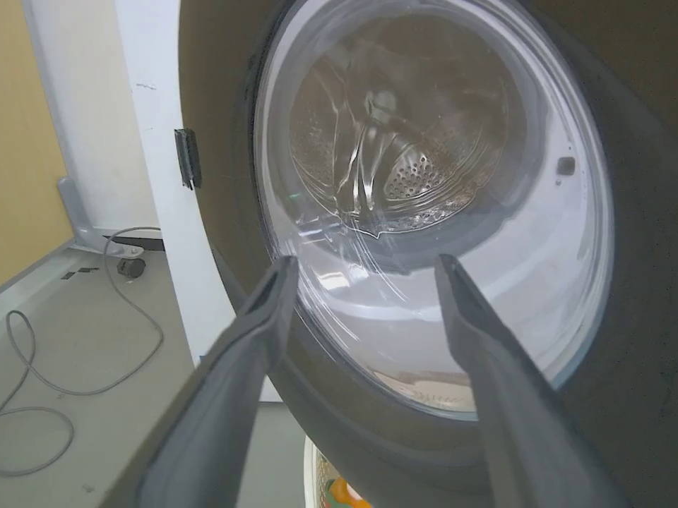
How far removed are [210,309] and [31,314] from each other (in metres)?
0.652

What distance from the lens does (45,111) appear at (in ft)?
2.854

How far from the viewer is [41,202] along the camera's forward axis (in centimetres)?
89.9

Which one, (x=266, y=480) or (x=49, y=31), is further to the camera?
(x=49, y=31)

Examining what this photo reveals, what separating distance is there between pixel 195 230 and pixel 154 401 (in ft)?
1.333

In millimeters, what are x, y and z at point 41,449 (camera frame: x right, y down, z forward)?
(-488, 322, 589)

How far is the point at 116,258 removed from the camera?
1038 mm

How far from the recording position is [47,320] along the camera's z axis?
85.1 cm

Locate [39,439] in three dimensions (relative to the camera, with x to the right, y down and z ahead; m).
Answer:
(-0.502, 0.312, 0.602)

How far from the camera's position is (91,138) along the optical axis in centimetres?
93.5

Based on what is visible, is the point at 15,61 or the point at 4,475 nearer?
the point at 4,475

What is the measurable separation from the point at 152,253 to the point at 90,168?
28.6 cm

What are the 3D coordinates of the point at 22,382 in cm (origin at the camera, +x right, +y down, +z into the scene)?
(-61.4, 25.0, 70.0)

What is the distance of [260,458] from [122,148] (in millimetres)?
844

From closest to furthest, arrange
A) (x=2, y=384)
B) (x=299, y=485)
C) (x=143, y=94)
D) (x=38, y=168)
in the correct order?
(x=143, y=94) → (x=299, y=485) → (x=2, y=384) → (x=38, y=168)

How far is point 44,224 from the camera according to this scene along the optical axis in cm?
91.7

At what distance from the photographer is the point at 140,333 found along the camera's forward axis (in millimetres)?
815

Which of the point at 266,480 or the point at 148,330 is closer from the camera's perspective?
the point at 266,480

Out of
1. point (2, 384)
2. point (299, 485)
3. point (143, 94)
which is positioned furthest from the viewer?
point (2, 384)

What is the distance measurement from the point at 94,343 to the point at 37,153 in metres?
0.490

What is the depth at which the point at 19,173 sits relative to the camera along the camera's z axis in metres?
0.835

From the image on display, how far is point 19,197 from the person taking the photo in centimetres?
84.2

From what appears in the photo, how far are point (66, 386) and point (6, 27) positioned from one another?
769 millimetres
